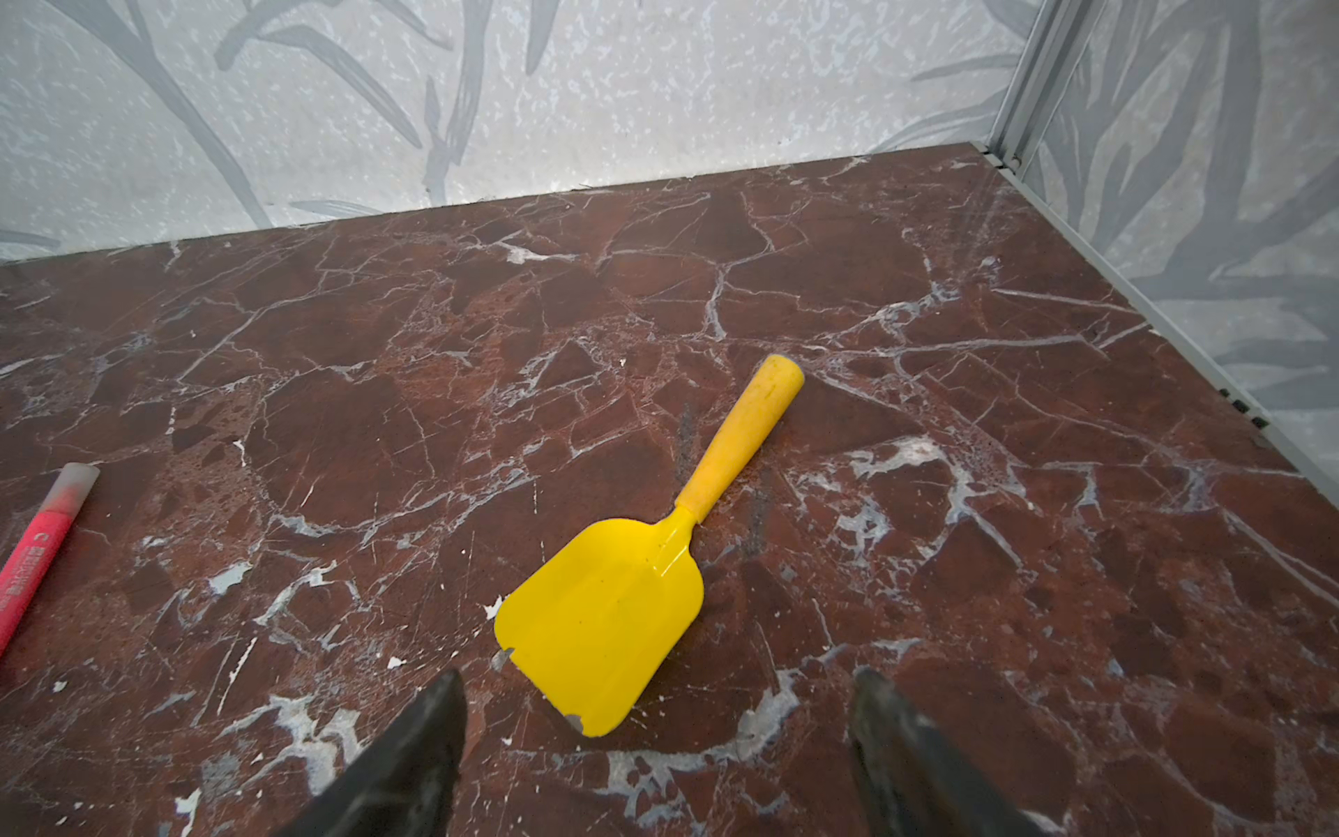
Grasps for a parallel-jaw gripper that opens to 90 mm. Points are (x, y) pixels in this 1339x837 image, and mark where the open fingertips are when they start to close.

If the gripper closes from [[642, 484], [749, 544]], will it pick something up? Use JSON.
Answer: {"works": true}

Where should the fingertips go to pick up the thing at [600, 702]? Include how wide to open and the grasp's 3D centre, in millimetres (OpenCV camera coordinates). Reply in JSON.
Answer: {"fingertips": [[653, 499], [718, 544]], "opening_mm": 42, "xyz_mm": [17, 48, 246]}

